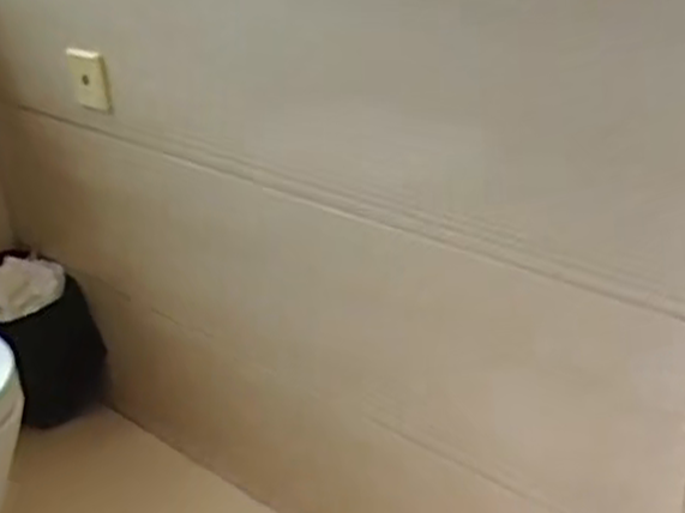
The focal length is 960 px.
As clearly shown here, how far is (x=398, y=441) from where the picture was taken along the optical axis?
3.888ft

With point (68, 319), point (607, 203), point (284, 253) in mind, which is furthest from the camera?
point (68, 319)

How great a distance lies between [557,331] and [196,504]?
0.765 m

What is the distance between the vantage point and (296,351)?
1459 mm

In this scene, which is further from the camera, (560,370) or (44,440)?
(44,440)

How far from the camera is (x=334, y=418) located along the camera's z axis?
52.41 inches

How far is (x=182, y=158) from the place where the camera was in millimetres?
1321

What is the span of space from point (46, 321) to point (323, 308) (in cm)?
58.5

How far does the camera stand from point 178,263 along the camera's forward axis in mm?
1491

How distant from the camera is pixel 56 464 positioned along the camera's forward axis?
1.568 m

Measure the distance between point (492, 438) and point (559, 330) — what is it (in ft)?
0.597

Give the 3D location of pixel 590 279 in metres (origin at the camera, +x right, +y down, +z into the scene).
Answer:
(0.245, 0.023, 0.957)

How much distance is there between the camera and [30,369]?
161.6 centimetres

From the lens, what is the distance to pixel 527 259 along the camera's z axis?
3.150 ft

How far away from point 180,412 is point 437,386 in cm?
71.5

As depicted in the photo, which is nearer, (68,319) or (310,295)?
(310,295)

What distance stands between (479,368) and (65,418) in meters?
0.889

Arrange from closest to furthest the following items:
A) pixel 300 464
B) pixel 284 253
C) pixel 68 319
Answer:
pixel 284 253 → pixel 300 464 → pixel 68 319

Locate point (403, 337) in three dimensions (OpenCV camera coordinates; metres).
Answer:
(0.069, 0.092, 1.092)

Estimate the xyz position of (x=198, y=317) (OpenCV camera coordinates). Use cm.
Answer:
(-23.3, 9.8, 155.6)

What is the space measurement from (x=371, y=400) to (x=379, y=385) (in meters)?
0.035

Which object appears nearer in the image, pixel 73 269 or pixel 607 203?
pixel 607 203

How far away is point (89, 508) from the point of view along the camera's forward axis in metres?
1.524
